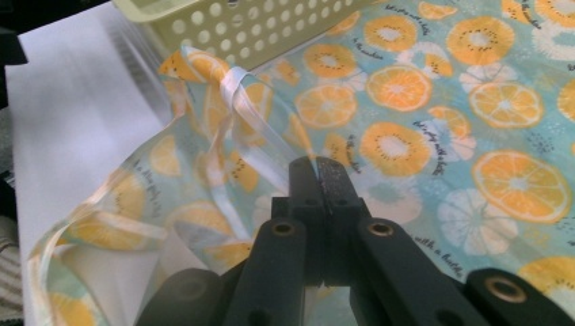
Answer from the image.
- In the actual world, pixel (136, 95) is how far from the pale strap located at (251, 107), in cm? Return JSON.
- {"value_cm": 20.7}
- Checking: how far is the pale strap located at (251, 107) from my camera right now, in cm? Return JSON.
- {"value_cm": 12.6}
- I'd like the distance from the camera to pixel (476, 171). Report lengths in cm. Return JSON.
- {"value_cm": 19.3}
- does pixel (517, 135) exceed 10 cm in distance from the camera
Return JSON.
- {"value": true}
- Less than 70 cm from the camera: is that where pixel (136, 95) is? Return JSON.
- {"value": true}
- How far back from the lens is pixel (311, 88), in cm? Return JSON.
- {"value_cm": 24.6}
